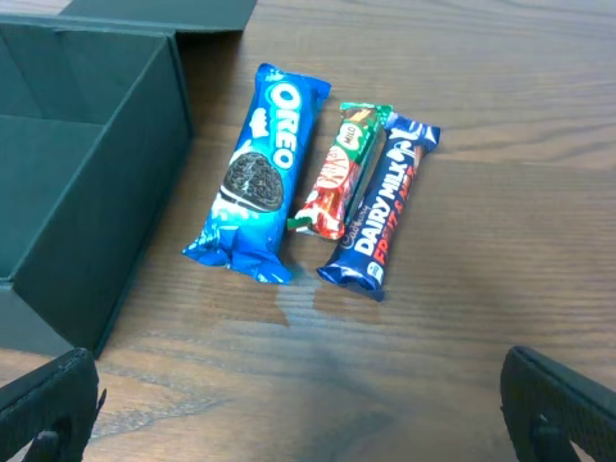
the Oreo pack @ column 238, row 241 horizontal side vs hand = left
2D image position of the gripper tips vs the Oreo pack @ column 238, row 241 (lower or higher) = lower
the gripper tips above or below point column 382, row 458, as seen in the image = above
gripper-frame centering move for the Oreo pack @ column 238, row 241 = left: 0.029 m / down: 0.024 m
